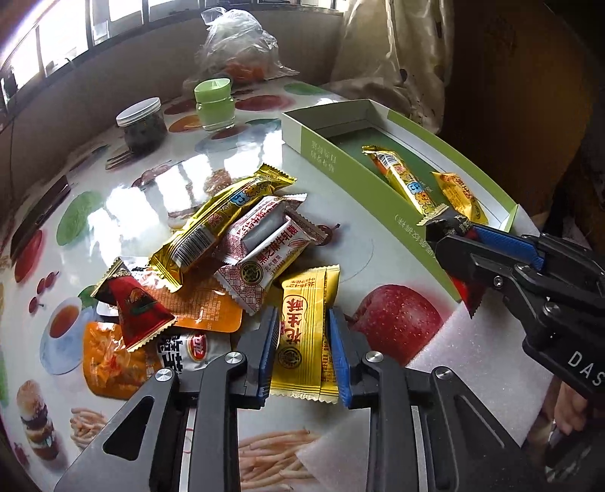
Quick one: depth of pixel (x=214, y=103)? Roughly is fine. 9 inches
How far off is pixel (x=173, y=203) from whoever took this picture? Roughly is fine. 7 inches
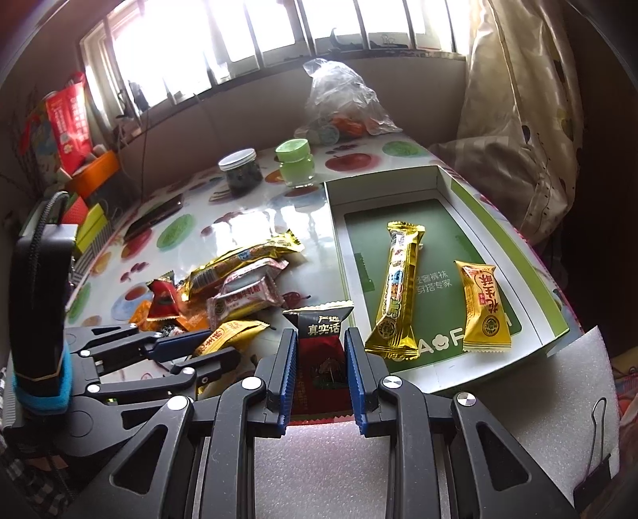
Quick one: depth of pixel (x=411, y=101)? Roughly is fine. 20 inches
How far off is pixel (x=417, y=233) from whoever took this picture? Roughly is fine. 8 inches
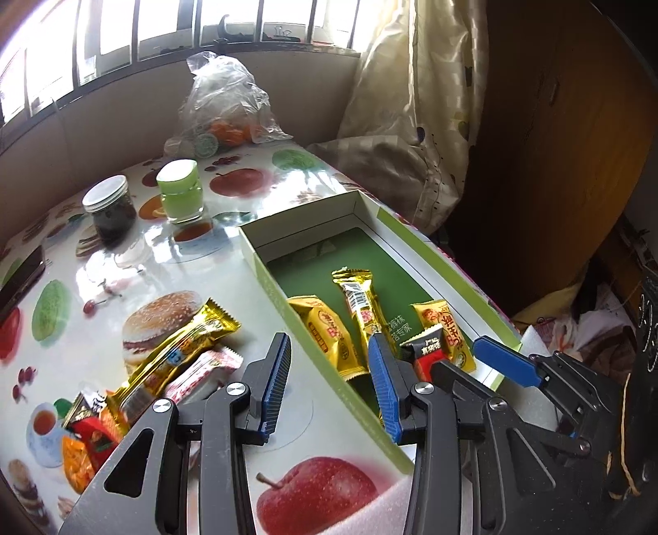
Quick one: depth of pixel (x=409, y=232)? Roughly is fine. 10 inches
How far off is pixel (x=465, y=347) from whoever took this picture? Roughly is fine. 7 inches
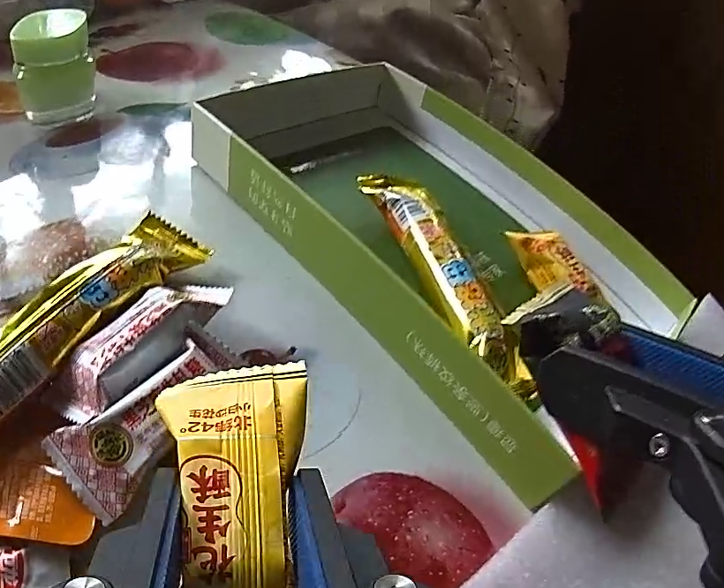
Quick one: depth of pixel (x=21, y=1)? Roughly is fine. 15 inches
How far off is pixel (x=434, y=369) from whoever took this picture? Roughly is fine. 8 inches
